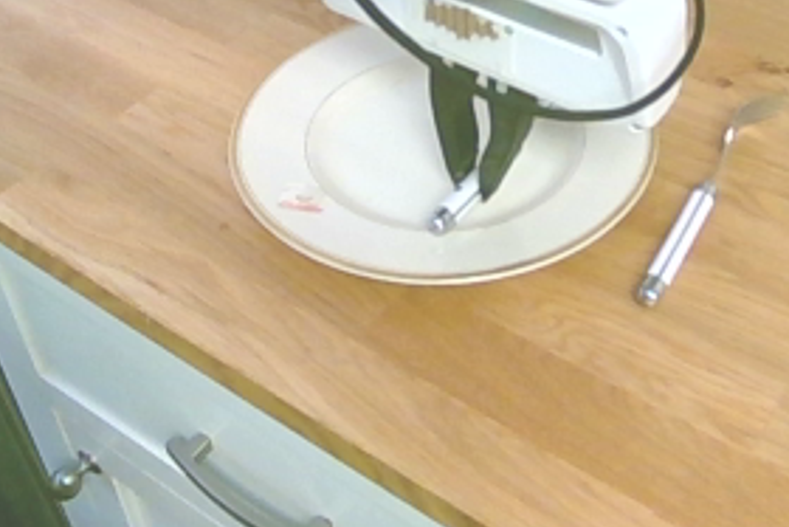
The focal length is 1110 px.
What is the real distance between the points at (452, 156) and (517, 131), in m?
0.044
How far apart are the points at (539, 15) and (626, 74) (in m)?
0.051
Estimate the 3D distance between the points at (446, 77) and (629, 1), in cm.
13.3
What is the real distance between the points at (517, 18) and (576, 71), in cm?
3.8
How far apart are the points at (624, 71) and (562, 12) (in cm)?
3.9
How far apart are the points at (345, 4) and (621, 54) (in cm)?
16.6
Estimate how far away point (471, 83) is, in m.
0.575
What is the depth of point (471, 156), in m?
0.610
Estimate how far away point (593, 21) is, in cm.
48.7
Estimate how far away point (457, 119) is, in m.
0.590
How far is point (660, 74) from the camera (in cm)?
49.8
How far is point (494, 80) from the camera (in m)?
0.557
